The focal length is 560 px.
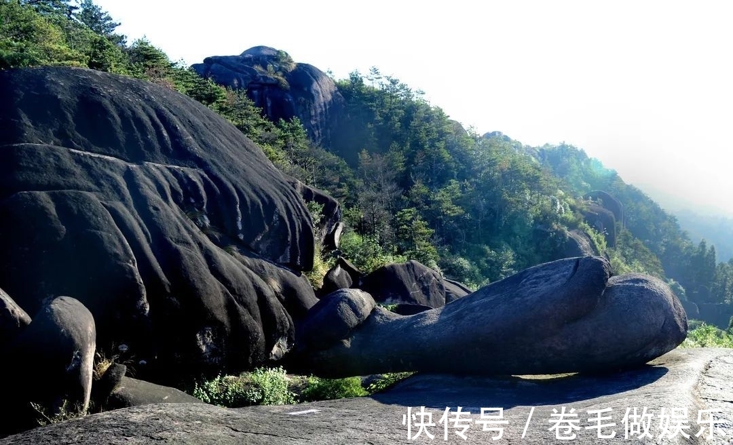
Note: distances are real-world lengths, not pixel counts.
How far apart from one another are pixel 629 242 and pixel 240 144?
6783cm

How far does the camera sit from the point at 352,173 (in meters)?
51.5

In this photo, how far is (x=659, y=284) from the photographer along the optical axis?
9.67 metres

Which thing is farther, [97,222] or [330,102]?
[330,102]

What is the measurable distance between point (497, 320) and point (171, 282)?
5.62 meters

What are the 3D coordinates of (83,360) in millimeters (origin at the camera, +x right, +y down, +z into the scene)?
(-3584, 1747, 7055)

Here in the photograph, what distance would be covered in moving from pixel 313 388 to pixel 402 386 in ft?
5.20

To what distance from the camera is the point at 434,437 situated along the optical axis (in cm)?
593

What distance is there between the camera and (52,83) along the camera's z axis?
10719 millimetres

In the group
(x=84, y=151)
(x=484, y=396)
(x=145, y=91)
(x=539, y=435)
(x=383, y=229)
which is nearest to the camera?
(x=539, y=435)

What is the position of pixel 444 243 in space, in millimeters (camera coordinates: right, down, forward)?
(6674, 1836, 47906)

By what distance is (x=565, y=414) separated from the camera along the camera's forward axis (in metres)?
6.52

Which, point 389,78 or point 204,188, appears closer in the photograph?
point 204,188

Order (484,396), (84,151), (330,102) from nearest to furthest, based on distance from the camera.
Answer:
(484,396) < (84,151) < (330,102)

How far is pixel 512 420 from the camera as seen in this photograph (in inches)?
260

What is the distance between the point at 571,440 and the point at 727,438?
1691mm

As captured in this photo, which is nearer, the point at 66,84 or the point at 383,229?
the point at 66,84

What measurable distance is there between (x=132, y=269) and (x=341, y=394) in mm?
3989

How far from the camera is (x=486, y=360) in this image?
9703 mm

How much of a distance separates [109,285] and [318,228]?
36.8ft

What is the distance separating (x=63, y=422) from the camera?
5387mm

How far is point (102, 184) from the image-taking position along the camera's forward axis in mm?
9844

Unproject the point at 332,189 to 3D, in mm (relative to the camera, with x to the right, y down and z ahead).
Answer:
(-2600, -2497, 42312)
